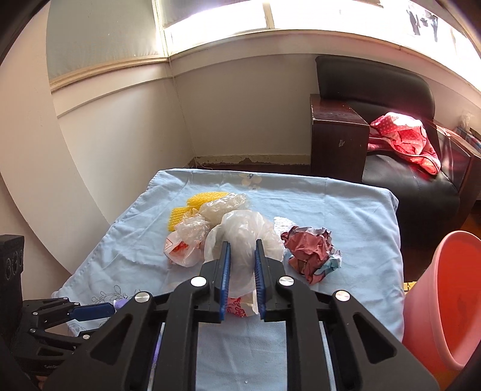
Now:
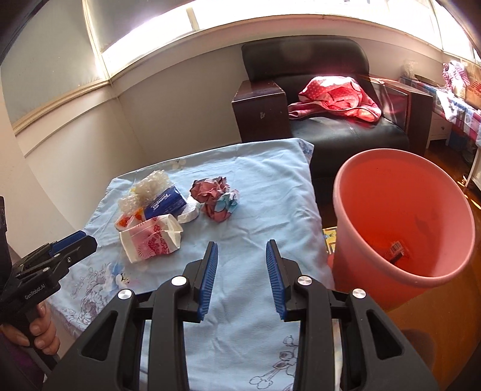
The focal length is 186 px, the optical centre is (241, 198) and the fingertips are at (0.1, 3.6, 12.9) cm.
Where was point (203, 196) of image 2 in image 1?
[305, 253]
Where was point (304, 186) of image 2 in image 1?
[399, 258]
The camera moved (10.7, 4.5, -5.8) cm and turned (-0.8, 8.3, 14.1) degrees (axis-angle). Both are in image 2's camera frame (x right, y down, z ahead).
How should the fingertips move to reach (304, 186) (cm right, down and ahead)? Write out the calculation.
In image 1: (399, 258)
Lens distortion: too large to triangulate
Estimated depth ≈ 26.1 cm
Right of the camera ≈ 9.2 cm
Down from the camera ≈ -1.8 cm
Offset = (right, down, depth) − fingertips = (9.2, -1.8, 26.1) − (0.1, 3.6, 12.9) = (9.1, -5.4, 13.2) cm
Would closing now pinch that exact spot? no
